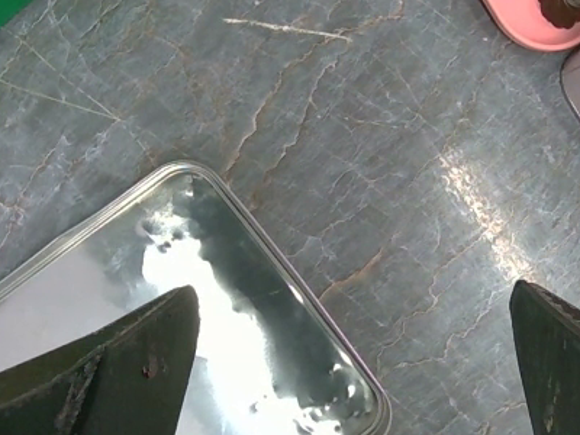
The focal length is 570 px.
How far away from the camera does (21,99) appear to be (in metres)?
0.31

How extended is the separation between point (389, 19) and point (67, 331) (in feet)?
0.78

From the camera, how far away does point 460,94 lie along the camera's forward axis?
1.007ft

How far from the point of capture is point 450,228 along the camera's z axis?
0.31 meters

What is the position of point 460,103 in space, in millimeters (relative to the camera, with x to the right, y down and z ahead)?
(94, -63, 307)

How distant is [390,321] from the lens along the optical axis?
1.013ft

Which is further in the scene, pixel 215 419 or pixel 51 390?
pixel 215 419

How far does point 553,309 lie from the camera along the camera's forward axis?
0.11m

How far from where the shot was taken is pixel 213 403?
307mm

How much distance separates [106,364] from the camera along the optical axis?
0.10 m

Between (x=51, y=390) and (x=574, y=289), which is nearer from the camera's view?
(x=51, y=390)

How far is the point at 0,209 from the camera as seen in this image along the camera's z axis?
0.31 m

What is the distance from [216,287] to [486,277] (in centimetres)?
14.8

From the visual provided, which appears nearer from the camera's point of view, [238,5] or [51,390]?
[51,390]

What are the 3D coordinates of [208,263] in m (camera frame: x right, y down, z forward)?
(-0.042, 0.024, 0.306)

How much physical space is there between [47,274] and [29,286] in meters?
0.01

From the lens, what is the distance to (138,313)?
0.407 ft

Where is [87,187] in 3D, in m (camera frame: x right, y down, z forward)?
(-0.103, -0.015, 0.307)

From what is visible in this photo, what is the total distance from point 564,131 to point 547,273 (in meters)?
0.08

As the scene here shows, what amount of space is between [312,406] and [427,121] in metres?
0.17

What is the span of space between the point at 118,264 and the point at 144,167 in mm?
52
